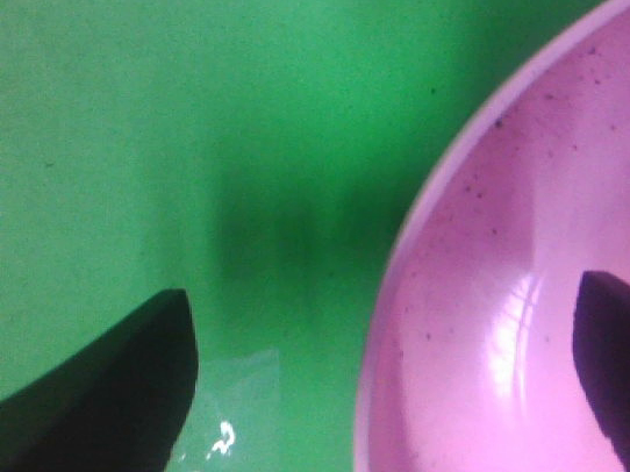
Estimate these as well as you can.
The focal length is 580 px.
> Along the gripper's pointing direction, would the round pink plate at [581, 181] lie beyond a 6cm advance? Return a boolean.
false
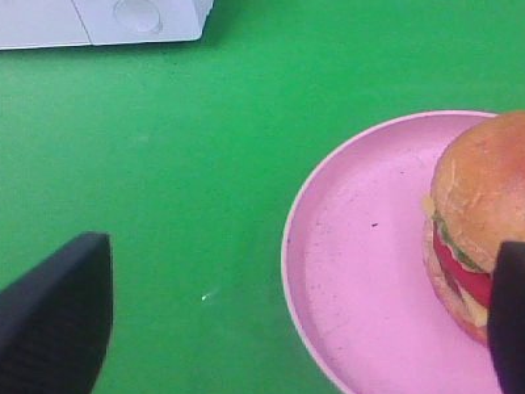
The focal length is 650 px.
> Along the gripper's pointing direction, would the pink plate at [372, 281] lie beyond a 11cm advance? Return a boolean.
true
